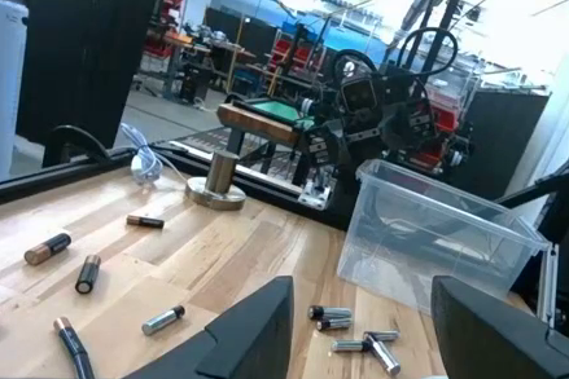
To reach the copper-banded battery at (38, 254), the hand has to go left.
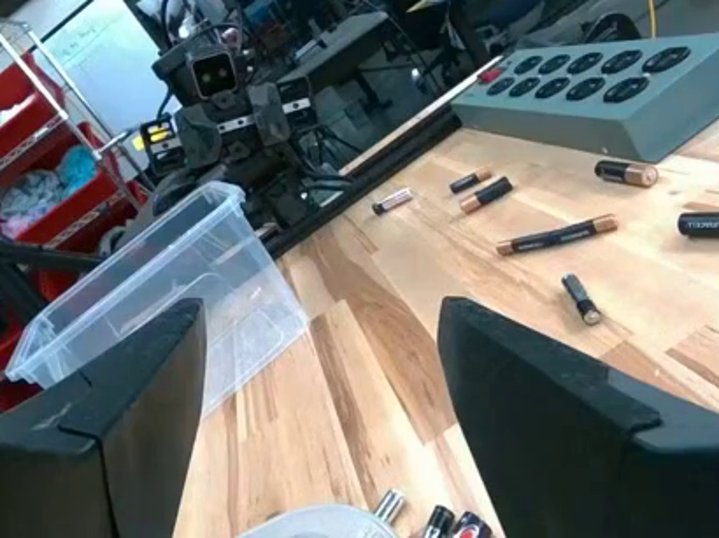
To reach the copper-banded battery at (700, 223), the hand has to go right.
